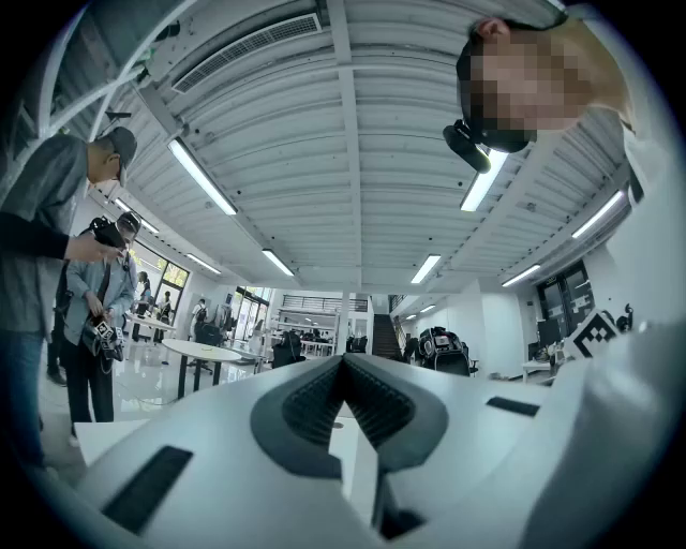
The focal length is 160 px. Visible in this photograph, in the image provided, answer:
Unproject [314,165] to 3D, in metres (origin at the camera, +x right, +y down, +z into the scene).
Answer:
(-0.307, -1.257, 1.635)

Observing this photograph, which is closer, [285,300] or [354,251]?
[354,251]

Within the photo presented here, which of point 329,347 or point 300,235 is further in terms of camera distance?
point 329,347

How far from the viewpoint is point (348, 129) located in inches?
44.48

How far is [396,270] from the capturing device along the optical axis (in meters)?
3.899

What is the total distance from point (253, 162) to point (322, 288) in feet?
11.584

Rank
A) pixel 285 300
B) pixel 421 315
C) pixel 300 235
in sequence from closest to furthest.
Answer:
pixel 300 235 → pixel 285 300 → pixel 421 315

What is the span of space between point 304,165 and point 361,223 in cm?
124.6

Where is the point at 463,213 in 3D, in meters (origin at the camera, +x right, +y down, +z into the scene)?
(1.900, -0.946, 2.065)

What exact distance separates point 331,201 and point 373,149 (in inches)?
35.56

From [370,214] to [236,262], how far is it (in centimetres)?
378.1

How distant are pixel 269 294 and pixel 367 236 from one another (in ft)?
11.088

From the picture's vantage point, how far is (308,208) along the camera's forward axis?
2292 millimetres

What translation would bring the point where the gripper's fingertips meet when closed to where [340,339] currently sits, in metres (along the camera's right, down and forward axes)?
(-0.036, 1.747, 4.172)

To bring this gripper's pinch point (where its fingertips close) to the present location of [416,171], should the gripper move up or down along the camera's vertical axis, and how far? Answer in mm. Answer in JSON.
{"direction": "up", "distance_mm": 1255}

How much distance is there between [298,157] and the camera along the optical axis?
152.9cm

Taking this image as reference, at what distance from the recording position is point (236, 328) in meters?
4.193

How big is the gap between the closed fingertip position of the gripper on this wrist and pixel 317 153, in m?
1.964

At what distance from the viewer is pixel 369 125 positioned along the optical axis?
1.185 m

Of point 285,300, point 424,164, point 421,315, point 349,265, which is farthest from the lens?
point 421,315

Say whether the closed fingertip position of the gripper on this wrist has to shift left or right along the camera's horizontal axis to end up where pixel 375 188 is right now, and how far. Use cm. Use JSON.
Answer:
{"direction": "right", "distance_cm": 43.0}

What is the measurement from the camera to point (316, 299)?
4598 millimetres

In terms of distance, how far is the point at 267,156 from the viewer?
58.74 inches

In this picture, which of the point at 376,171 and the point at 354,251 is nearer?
the point at 376,171

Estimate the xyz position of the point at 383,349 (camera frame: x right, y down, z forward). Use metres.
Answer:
(1.643, 2.927, 5.883)

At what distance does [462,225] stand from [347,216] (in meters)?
1.966

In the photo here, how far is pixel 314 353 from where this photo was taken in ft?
13.142
